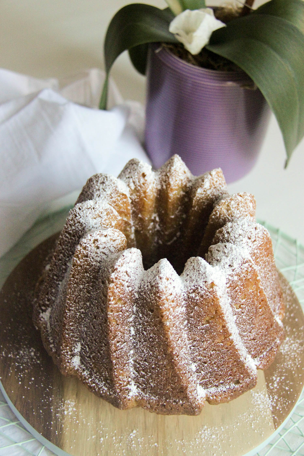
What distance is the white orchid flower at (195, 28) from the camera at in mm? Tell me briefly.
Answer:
700 mm, roughly.
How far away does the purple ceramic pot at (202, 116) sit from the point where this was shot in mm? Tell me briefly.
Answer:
740 mm.
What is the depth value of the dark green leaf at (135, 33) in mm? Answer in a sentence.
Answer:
I'd say 730 mm.
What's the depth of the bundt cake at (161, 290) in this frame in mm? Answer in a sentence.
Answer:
It's roughly 538 mm from the lens.
